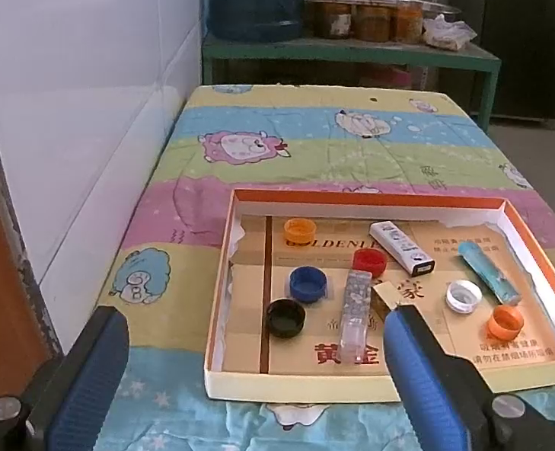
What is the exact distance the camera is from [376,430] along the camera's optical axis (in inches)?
11.17

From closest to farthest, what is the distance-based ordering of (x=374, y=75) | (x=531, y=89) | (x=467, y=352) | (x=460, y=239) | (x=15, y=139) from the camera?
(x=15, y=139), (x=467, y=352), (x=460, y=239), (x=374, y=75), (x=531, y=89)

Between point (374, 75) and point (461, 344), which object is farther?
point (374, 75)

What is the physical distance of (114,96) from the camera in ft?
1.368

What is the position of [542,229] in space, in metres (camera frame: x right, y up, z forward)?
(0.309, -0.010, 0.484)

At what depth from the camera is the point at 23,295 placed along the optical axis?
25.1 cm

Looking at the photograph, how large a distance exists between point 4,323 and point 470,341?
331 millimetres

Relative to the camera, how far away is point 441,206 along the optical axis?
18.62 inches

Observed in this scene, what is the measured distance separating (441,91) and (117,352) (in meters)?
2.600

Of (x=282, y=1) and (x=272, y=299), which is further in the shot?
(x=282, y=1)

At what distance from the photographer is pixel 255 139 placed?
0.644 m

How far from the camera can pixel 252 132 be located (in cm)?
66.1

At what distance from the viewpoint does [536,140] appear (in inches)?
79.45

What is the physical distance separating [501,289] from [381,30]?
3.197 feet

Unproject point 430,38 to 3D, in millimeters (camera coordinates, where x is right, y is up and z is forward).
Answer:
(422, 501, 1153)

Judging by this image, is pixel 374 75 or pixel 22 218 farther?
pixel 374 75

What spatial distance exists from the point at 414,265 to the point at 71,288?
28.3 centimetres

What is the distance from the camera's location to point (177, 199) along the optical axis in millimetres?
506

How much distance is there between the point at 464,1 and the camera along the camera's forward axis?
77.24 inches

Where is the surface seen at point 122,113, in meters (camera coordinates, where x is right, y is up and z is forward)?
(-0.157, 0.112, 0.447)

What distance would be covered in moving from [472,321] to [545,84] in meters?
2.256

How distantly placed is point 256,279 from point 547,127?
236.6 centimetres

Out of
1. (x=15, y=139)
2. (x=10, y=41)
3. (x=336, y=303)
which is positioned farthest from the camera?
(x=336, y=303)
